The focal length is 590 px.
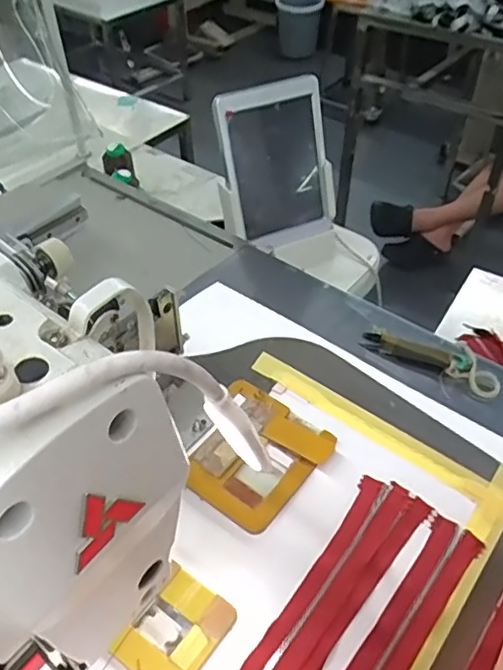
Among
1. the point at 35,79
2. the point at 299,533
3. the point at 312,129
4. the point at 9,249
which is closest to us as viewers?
the point at 299,533

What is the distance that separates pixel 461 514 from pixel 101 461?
1.095 feet

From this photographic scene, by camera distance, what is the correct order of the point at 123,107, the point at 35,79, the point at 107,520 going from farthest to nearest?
the point at 123,107 > the point at 35,79 > the point at 107,520

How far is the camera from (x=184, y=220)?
0.779 m

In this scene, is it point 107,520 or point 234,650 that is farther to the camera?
point 234,650

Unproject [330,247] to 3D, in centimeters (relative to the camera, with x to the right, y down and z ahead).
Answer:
(11.8, -13.1, 88.9)

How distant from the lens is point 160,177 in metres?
1.062

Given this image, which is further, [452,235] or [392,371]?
[452,235]

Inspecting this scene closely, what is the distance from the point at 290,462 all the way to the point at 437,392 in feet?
0.522

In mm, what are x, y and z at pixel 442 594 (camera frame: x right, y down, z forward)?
(137, 186, 423)

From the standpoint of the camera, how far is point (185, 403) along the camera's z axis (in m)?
0.518

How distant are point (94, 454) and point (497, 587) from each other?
0.343 m

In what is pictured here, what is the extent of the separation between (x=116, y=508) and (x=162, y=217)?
0.591 m

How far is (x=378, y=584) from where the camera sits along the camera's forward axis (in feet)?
1.377

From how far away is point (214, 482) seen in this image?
0.479 m

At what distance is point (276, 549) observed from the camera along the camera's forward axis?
440 millimetres

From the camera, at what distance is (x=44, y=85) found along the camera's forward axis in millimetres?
1047

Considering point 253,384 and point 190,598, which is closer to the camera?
point 190,598

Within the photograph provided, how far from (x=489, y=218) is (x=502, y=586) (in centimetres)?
187.4

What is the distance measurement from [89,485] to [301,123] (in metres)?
0.699

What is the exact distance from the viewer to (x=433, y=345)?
586mm

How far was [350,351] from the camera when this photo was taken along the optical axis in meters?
0.590

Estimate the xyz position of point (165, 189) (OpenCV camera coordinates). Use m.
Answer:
(-0.151, -0.256, 1.046)
